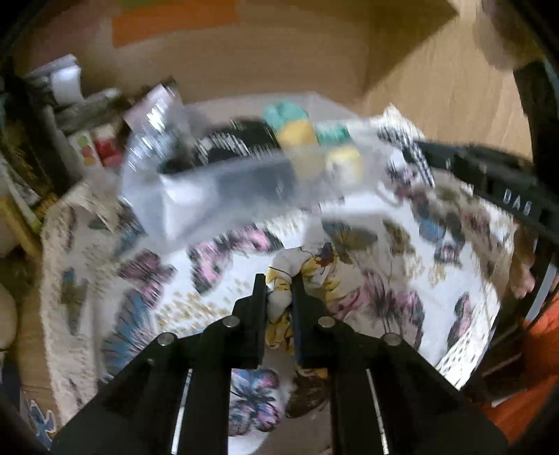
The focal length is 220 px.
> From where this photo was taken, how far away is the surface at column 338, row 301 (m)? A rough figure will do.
I'd estimate 0.12 metres.
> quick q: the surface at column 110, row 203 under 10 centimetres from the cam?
no
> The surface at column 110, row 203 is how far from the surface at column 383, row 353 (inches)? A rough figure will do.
About 10 inches, straight-line.
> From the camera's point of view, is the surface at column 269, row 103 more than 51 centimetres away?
no
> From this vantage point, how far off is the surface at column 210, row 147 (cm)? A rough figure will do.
Depth: 15 centimetres.
